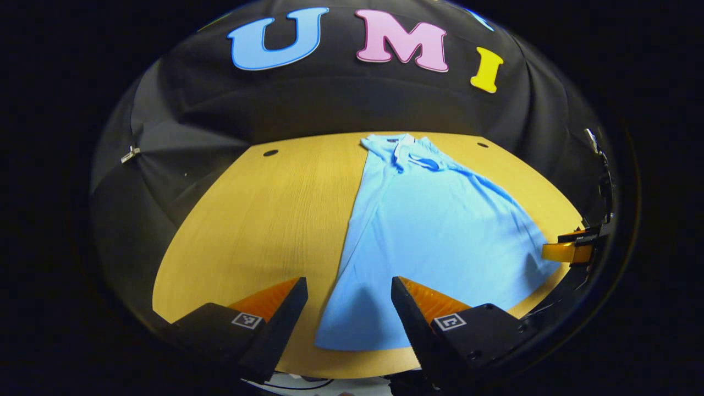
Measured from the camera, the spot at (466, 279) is 16 cm away.
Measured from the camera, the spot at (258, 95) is 41 cm away.
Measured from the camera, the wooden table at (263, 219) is 26 cm away.
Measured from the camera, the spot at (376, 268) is 19 cm away.
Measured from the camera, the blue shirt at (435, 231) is 23 cm away.
